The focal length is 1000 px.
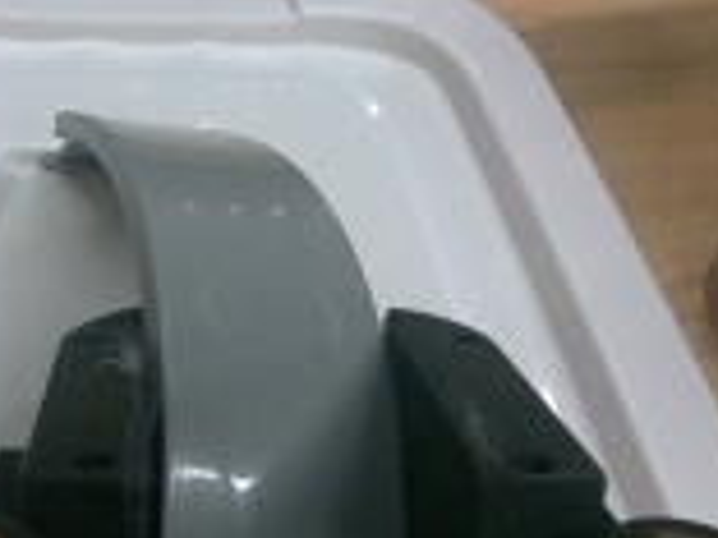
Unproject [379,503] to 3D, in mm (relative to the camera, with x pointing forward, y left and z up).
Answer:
(91, -2, -21)

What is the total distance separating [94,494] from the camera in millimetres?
72

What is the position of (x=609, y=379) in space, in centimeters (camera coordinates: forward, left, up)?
(19.1, -4.4, -2.0)

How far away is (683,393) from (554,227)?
0.040 m

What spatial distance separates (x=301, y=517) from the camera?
0.284 feet

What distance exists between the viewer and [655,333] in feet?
0.661

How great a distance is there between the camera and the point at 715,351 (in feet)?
0.775

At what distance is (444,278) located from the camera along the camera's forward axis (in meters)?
0.204

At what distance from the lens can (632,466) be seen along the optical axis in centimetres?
18.2

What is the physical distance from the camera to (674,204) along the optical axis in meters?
0.265

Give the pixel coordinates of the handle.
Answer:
(246, 416)

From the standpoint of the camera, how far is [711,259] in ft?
0.840
